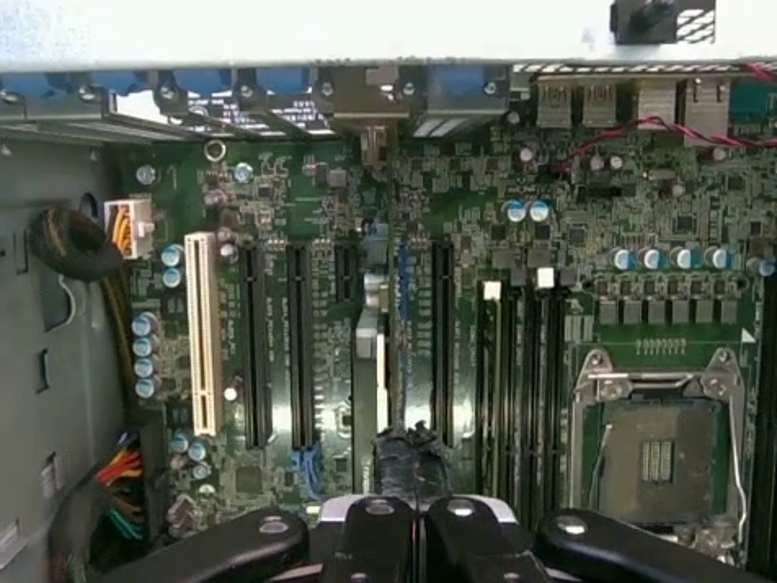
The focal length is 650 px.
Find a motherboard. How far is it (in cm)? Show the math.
Position in the image: (528, 291)
Edges: (136, 312), (764, 318)
Apparent size = √((764 - 136)² + (318 - 312)²) = 628 px
Physical size ≈ 27.3 cm
Distance = focal length × physical size / apparent size = 650 × 27.3 / 628 = 28.3 cm
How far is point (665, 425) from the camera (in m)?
0.281
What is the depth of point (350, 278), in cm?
27.2
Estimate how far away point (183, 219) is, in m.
0.274
